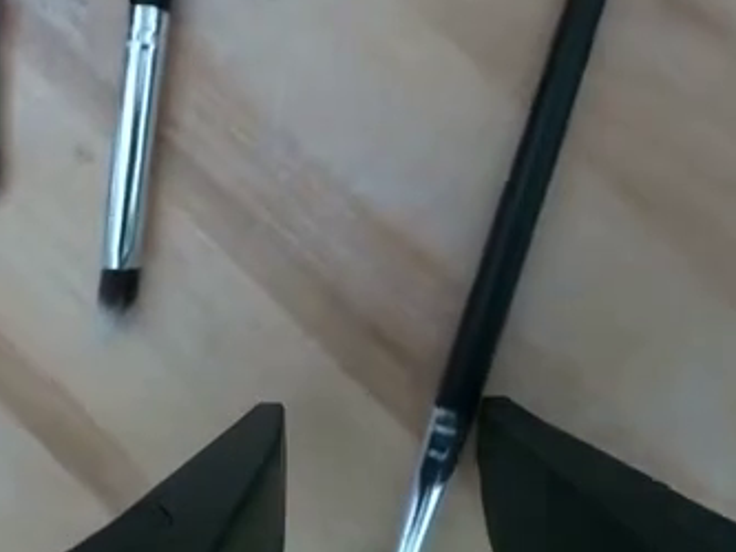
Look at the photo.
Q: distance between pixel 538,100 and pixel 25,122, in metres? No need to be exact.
About 0.07 m apart.

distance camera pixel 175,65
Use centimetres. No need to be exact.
Estimated at 10 cm.

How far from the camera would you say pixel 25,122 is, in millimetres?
About 100 mm.

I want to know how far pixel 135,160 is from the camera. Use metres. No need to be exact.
Somewhere near 0.10 m.

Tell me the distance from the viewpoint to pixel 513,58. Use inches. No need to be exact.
Looks like 4 in.

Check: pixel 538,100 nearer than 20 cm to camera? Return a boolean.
True

